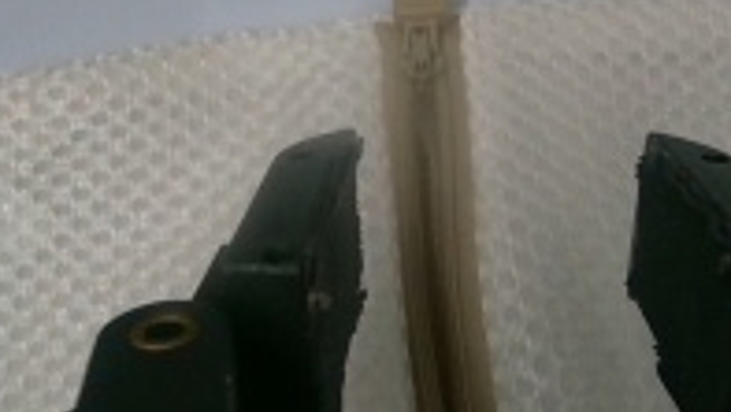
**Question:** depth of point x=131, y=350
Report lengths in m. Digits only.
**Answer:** 0.070

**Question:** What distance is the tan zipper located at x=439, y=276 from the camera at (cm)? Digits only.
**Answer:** 13.5

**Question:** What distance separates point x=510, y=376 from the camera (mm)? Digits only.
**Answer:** 129

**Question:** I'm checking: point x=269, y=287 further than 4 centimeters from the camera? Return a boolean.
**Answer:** true

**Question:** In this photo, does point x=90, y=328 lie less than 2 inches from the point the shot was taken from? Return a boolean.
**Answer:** false

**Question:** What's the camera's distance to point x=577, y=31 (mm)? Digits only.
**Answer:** 147

